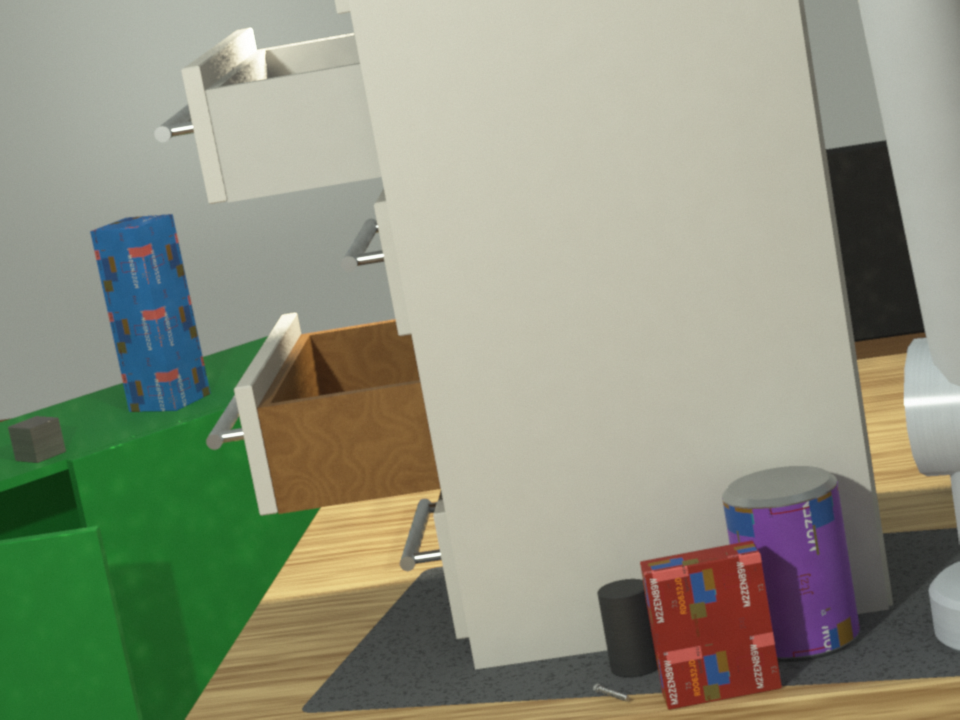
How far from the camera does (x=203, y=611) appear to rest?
2.804 metres

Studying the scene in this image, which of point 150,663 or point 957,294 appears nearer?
point 957,294

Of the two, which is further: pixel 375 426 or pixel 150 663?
pixel 150 663

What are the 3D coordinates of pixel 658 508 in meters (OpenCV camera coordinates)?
(0.118, 0.098, 1.653)

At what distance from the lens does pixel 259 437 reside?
5.518ft

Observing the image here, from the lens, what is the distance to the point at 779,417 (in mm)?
1632

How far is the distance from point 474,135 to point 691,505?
11.14 inches

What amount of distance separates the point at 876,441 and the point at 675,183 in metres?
0.513

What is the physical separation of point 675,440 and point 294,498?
0.262 meters

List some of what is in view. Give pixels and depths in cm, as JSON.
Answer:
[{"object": "can", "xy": [798, 556], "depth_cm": 157.5}, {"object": "cylinder", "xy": [627, 628], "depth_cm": 161.3}]

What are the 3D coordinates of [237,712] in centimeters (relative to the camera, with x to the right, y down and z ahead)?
(-16.4, 23.8, 169.1)

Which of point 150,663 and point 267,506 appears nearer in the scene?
point 267,506

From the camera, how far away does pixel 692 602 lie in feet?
5.056

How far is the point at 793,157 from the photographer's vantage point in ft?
5.219

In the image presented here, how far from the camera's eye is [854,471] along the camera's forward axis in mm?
1638

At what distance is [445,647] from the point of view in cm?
174.2

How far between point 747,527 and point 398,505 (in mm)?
576

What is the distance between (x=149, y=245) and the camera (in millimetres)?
2801
